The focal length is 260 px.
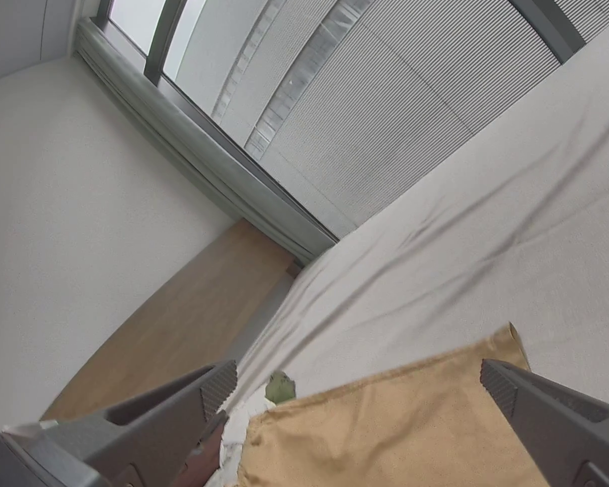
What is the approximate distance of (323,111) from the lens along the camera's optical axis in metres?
1.09

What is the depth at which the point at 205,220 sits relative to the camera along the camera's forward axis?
4.874ft

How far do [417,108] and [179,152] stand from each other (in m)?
1.28

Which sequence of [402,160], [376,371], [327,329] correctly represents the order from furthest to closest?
[402,160] → [327,329] → [376,371]

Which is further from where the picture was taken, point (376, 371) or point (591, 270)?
point (376, 371)

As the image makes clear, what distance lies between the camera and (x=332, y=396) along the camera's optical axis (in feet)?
1.21

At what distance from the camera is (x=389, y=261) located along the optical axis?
1.868 feet

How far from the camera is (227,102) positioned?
1.33 metres

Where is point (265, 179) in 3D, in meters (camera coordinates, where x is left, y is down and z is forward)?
(0.221, -0.352, 1.429)

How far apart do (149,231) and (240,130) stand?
72.0cm

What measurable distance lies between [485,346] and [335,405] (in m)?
0.23

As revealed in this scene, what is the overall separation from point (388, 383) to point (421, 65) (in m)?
1.04

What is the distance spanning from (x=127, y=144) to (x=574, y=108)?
2.01 metres

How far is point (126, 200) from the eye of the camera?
1.28 m

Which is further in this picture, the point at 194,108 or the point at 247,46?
the point at 194,108

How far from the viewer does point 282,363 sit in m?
0.67

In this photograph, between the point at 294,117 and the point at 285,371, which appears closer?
the point at 285,371

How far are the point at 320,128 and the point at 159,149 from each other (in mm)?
1068

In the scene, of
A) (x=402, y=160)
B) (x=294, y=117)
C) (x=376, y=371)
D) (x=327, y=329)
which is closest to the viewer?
(x=376, y=371)

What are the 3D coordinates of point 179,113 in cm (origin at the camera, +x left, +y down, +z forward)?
(72.2, -70.6, 131.6)

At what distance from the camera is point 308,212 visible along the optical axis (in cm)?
143.5

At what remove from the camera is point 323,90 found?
1039 mm

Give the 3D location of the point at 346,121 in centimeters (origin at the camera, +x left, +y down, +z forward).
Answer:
(-17.1, -53.8, 106.8)
